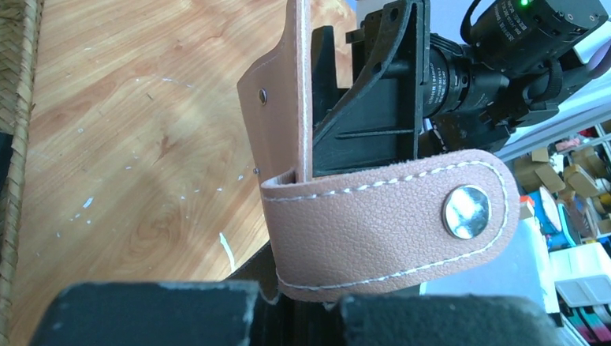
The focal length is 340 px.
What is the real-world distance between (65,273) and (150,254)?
51 mm

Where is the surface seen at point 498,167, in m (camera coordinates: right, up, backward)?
(0.035, 0.001, -0.061)

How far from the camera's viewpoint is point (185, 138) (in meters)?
0.294

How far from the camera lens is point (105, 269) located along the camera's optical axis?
21.6cm

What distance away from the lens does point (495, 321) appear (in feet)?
0.105

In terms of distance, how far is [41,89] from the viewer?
234mm

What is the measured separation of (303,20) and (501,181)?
2.28 inches

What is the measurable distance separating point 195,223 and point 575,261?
12.943 ft

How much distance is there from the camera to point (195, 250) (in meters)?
0.260

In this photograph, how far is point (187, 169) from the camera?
0.284 meters

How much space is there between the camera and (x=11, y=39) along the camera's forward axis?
24.1cm

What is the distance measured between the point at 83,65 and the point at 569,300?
413.4 cm

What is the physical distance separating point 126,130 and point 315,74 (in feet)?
0.507

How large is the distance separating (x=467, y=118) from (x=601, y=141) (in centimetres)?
518.4

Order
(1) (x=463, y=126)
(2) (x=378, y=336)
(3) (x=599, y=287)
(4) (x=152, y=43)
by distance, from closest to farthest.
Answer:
(2) (x=378, y=336)
(4) (x=152, y=43)
(1) (x=463, y=126)
(3) (x=599, y=287)

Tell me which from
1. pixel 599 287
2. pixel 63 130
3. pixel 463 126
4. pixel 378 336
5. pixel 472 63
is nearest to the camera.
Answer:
pixel 378 336

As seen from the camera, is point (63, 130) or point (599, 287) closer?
point (63, 130)

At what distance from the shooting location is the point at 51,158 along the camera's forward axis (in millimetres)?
221

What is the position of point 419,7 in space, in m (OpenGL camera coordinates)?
(0.065, 0.095, -0.197)

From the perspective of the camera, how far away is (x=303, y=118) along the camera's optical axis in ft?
0.263

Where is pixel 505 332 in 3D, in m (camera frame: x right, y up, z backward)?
(0.019, -0.015, -0.031)

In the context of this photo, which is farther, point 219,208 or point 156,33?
point 156,33

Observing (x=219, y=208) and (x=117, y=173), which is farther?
(x=219, y=208)
